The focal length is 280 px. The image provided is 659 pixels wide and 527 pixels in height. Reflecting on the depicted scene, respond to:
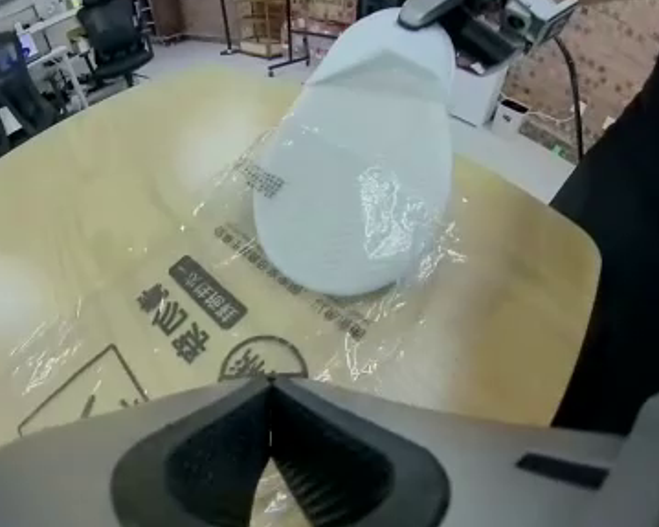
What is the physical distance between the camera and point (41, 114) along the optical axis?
0.90 meters

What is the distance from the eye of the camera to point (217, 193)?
18.7 cm

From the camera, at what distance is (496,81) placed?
161.0 centimetres

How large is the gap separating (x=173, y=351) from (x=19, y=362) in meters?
0.11

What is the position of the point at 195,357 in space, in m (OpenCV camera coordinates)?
(-0.063, 0.046, 0.119)

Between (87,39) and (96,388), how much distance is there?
3075mm

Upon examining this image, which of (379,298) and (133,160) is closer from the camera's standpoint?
(379,298)

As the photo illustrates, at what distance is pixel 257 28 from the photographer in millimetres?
2616

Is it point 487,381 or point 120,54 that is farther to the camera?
point 120,54

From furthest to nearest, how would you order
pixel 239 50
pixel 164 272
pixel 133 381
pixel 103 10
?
pixel 239 50
pixel 103 10
pixel 164 272
pixel 133 381

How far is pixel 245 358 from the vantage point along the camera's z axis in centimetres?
12.2

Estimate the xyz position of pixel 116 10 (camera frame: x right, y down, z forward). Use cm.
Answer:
(-167.7, -218.3, 134.5)

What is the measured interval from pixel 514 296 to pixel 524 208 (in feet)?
0.28

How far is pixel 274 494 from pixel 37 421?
0.417 ft

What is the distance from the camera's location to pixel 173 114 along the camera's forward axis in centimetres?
26.8

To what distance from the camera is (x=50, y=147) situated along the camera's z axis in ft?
0.76

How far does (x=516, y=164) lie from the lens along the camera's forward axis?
65.83 inches
